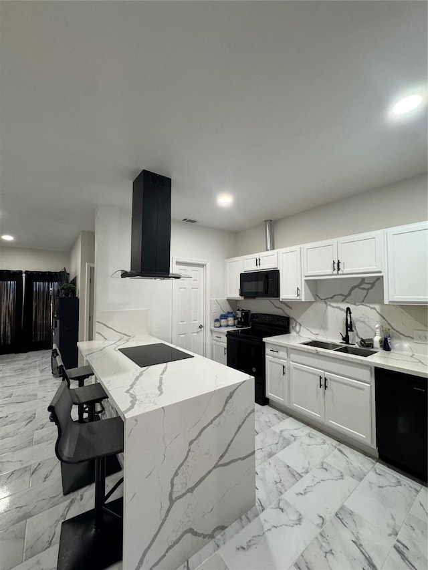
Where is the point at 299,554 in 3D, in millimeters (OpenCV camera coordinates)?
(488, 1547, 1345)

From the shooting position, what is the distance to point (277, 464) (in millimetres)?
2066

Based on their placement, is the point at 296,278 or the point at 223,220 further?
the point at 223,220

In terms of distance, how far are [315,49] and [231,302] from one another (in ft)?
11.9

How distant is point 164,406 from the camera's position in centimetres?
123

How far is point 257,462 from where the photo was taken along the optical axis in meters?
2.09

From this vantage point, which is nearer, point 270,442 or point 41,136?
point 41,136

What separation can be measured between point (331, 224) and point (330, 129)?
5.19ft

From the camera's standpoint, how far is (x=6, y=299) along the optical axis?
5777mm

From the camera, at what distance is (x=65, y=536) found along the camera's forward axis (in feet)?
4.69

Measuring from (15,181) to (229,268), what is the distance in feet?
10.0

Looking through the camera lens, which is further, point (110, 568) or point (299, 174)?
point (299, 174)

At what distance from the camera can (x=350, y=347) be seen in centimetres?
263

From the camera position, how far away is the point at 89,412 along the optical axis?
1.93 meters

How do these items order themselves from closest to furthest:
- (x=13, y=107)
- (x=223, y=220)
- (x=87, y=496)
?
(x=13, y=107), (x=87, y=496), (x=223, y=220)

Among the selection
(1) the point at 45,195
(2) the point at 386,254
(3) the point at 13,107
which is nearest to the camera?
(3) the point at 13,107

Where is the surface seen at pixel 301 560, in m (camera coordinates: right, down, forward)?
(0.49, 1.55, 1.32)

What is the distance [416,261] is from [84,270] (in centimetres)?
468

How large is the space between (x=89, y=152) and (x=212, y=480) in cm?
258

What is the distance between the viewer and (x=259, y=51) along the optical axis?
115cm

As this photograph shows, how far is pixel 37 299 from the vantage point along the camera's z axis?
6117 mm

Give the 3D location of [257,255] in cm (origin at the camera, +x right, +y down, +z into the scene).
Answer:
(68, -46, 368)

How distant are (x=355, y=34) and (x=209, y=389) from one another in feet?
6.42
